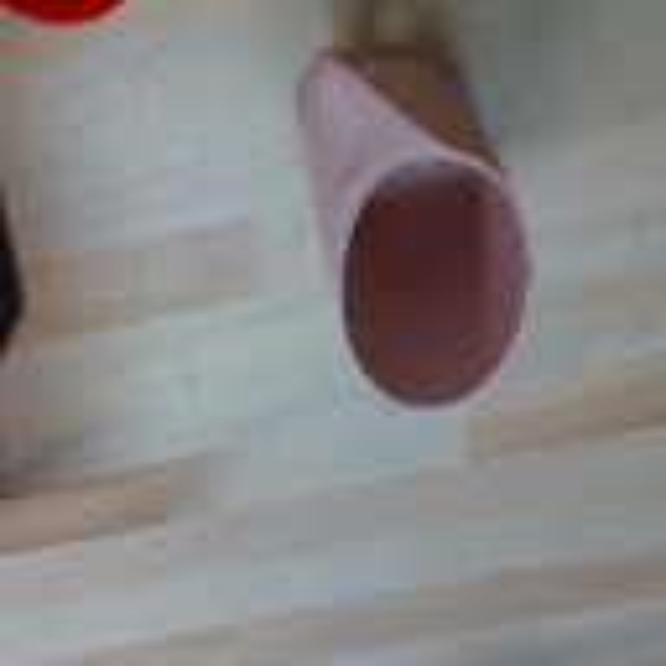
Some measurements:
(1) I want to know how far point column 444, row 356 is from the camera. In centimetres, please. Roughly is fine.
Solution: 29 cm
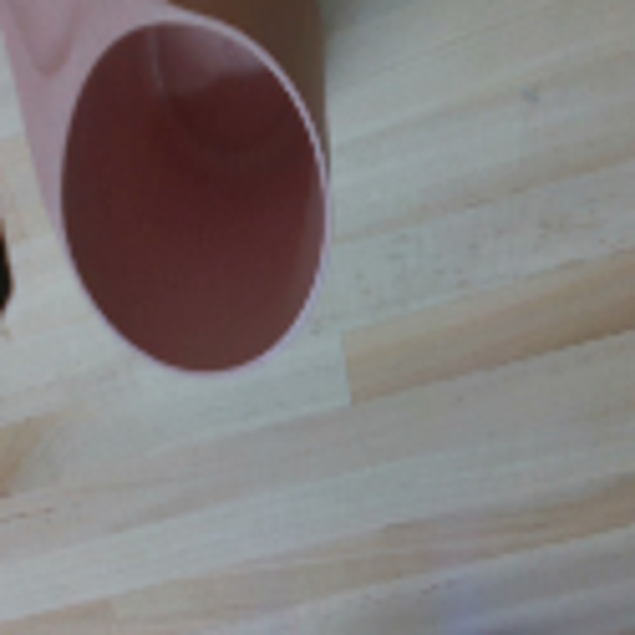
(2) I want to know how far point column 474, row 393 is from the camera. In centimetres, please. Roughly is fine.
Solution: 34 cm
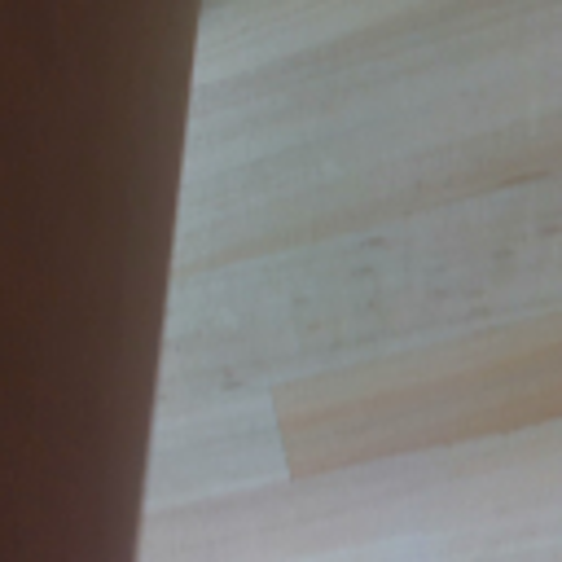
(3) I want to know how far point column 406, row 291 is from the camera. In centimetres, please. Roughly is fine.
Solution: 15 cm
